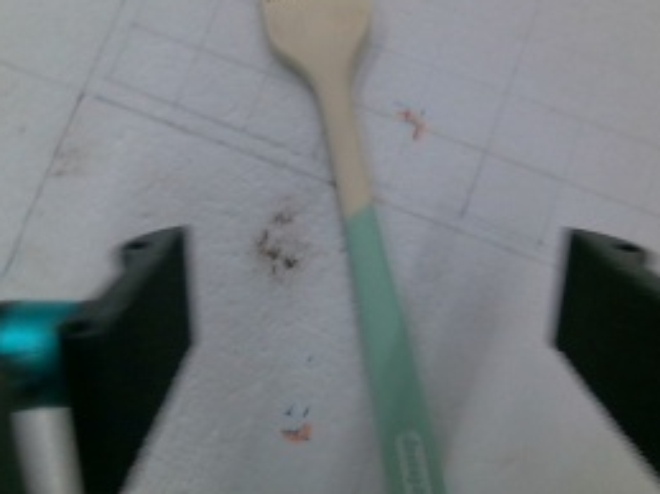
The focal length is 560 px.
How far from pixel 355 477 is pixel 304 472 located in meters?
0.015

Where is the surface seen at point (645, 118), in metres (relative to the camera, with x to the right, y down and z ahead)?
(0.094, -0.038, 0.164)

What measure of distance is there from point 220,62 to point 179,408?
107 millimetres

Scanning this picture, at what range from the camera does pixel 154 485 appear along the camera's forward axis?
162 millimetres

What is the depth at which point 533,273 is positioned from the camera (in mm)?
162

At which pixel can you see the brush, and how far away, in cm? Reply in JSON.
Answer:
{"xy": [360, 225], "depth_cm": 16.5}

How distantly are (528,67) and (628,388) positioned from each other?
116 mm

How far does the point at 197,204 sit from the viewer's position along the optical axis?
0.553 feet

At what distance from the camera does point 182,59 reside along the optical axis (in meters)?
0.173

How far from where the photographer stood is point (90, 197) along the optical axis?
0.560ft

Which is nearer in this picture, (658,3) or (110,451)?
(110,451)

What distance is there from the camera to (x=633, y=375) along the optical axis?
79 millimetres

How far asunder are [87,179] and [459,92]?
118 millimetres

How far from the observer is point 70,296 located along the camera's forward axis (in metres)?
0.168

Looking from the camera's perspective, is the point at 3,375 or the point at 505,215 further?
the point at 505,215

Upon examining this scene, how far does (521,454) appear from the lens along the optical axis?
0.517 feet

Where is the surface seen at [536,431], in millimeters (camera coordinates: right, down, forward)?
(58, 52, 158)
